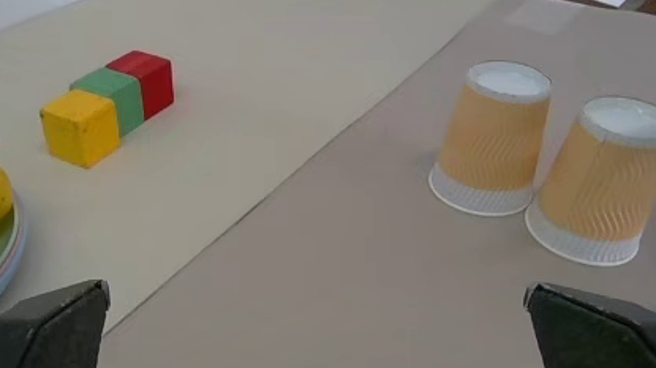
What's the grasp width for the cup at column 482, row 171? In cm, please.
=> Around 6.0 centimetres
